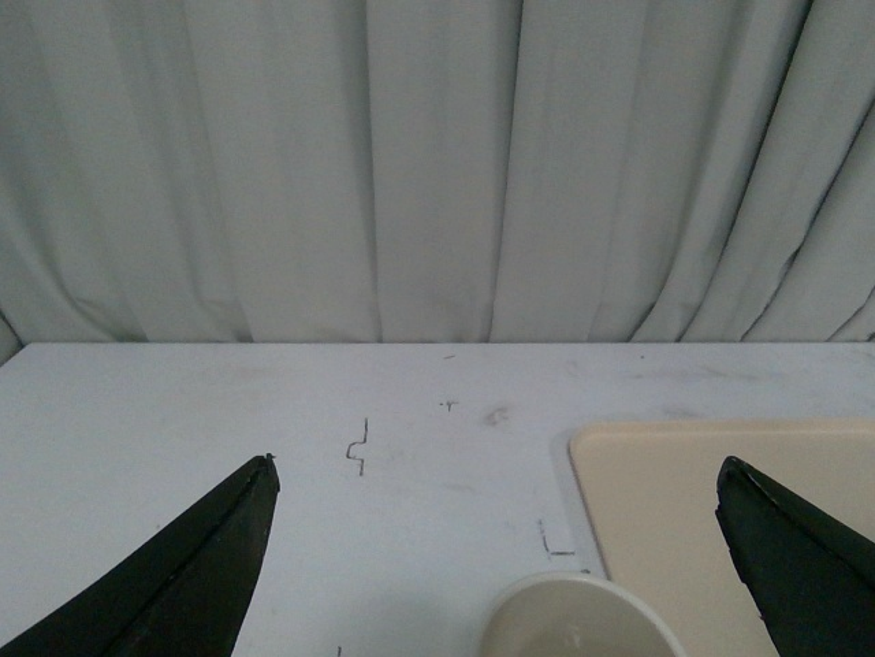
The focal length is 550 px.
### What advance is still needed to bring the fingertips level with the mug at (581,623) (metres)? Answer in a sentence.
Along the gripper's pointing direction, the mug at (581,623) lies ahead of the fingertips by 0.089 m.

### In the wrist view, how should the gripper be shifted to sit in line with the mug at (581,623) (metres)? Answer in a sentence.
The end effector points straight at the mug at (581,623) after shifting 0.065 m to the right and 0.196 m down.

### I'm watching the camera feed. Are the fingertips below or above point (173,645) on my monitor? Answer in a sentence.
The fingertips appear above point (173,645) in the picture.

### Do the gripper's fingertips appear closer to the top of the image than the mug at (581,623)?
Yes.

